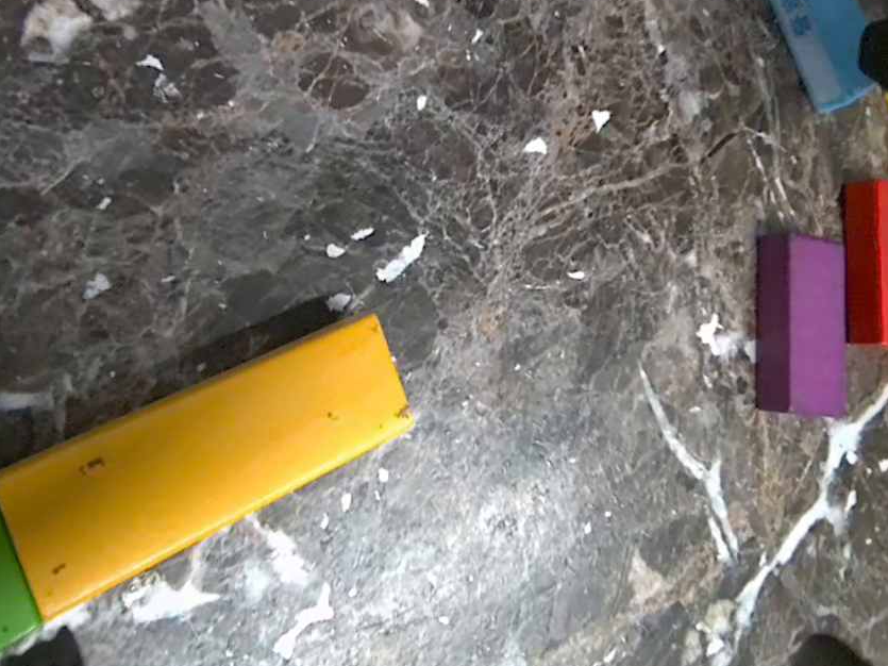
[request] the yellow-orange block at pixel (166, 475), width
[mm]
[reply] 30 millimeters.
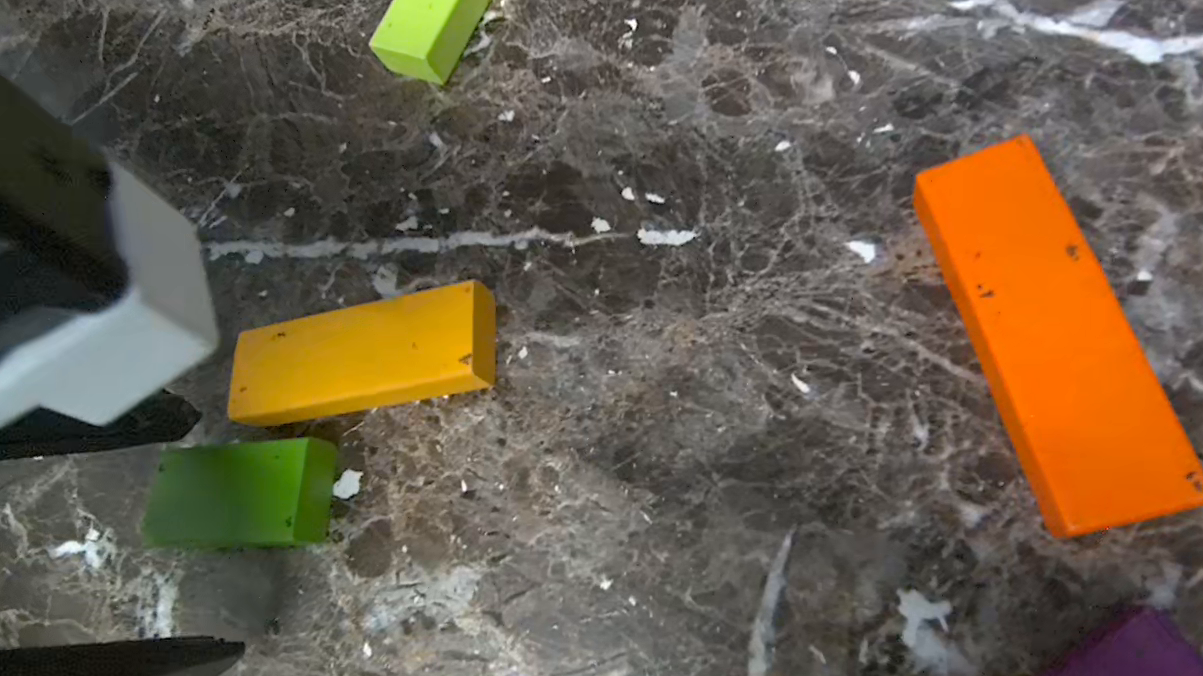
[request] the yellow block at pixel (408, 349), width
[mm]
[reply] 32 millimeters.
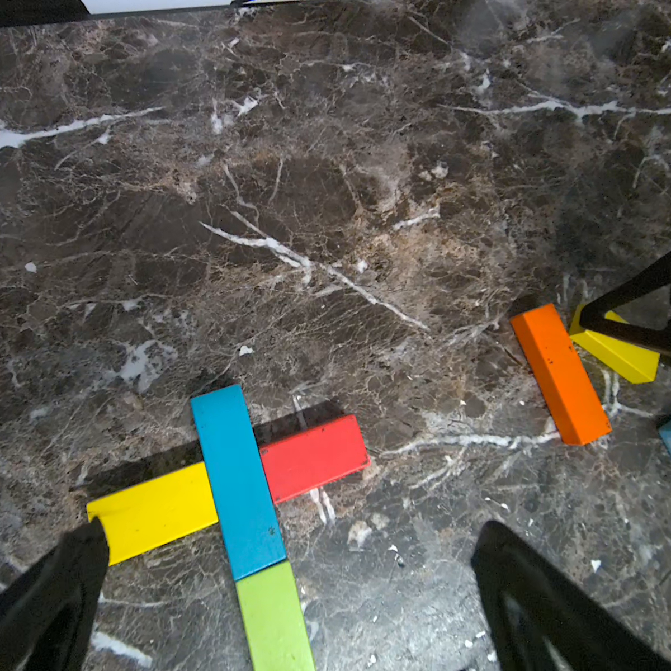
[request] the blue block at pixel (238, 485), width
[mm]
[reply] 29 millimeters.
